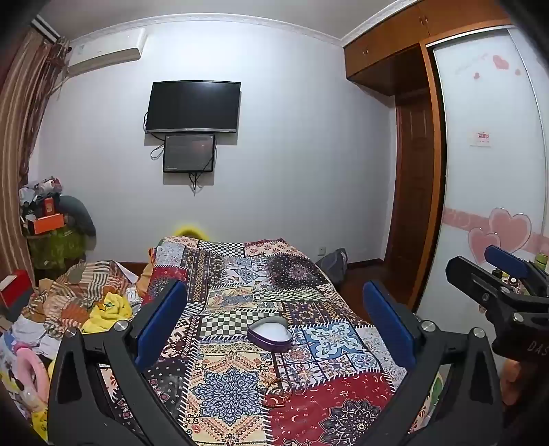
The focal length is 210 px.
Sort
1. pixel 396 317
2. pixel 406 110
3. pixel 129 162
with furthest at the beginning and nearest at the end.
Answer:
pixel 406 110 > pixel 129 162 > pixel 396 317

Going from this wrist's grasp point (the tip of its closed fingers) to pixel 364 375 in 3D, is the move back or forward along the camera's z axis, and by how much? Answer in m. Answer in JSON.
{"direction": "forward", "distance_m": 0.152}

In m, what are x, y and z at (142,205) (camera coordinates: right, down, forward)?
(-1.063, -0.125, 1.446)

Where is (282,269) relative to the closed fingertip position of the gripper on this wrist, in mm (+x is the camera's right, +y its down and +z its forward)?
(35, 188, 819)

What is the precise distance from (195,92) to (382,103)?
1.965 m

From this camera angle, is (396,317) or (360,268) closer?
(396,317)

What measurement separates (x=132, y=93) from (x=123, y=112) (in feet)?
0.579

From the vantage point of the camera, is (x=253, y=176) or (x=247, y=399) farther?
(x=253, y=176)

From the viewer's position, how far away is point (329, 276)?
1.655 m

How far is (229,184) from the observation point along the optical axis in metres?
1.634

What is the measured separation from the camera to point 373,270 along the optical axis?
7.081ft

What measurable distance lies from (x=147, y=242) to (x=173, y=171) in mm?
634

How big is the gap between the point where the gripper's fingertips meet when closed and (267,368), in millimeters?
321

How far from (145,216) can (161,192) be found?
0.244 metres

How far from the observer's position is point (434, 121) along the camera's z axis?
0.901 m

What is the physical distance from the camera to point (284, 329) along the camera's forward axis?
44.3 cm

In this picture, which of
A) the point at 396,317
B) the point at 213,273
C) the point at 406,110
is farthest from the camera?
the point at 406,110

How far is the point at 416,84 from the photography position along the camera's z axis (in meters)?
1.389

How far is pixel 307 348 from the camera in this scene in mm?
406

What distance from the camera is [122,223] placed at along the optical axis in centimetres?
141.1

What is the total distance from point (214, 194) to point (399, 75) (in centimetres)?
200.6

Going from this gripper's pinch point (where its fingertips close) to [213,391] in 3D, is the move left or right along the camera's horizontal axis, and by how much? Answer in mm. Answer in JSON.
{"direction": "left", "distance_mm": 107}

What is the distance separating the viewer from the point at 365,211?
6.900 feet

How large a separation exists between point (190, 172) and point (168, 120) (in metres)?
0.457

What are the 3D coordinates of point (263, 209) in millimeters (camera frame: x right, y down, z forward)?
(-97, -94, 1770)

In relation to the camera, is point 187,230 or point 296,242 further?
point 296,242

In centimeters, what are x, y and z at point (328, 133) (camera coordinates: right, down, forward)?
(48.9, -80.9, 178.6)
